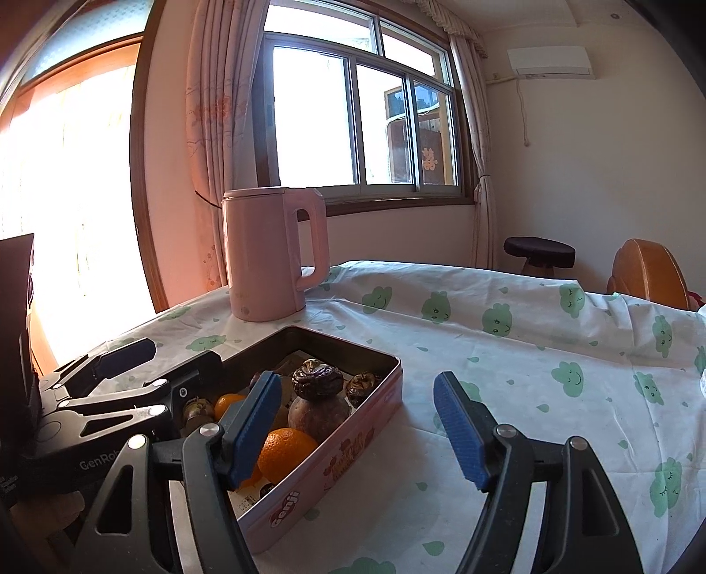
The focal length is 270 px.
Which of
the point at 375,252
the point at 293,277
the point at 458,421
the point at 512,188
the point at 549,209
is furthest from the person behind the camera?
the point at 512,188

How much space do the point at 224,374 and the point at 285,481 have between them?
155mm

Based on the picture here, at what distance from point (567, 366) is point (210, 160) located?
113.0 cm

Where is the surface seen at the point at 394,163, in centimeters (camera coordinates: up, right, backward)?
(93.6, 25.4, -162.1)

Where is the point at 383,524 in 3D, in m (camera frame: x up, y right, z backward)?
(-0.143, 0.018, -0.132)

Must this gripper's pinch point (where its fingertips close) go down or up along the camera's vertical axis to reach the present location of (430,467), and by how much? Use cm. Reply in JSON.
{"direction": "down", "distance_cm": 8.6}

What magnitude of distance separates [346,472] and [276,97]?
4.821 feet

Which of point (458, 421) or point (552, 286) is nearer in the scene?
point (458, 421)

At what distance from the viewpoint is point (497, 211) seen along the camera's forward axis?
2.178m

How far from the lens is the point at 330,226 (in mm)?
1322

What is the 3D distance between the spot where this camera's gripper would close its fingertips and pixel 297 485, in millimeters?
79

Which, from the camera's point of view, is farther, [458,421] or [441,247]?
[441,247]

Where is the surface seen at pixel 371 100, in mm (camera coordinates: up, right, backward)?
(1294, 97, -1360)

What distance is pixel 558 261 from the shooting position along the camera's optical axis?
1520mm

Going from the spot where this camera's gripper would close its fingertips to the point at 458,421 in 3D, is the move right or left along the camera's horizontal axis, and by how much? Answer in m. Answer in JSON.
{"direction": "right", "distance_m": 0.035}

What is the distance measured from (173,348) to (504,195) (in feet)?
8.572

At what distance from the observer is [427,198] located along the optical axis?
1706mm

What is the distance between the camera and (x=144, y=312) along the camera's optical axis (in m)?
0.884

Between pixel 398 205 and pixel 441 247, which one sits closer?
pixel 398 205

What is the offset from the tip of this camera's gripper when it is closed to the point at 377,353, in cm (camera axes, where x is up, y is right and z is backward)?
(-1.0, 1.9, -12.1)

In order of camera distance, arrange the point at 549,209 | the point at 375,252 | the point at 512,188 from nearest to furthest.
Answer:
1. the point at 375,252
2. the point at 549,209
3. the point at 512,188

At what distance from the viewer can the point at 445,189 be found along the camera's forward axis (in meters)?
1.933

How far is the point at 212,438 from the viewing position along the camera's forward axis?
6.5cm

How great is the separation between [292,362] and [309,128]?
1329mm

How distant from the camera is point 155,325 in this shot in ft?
1.230

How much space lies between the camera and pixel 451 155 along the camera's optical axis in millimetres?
1946

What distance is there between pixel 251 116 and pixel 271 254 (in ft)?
3.041
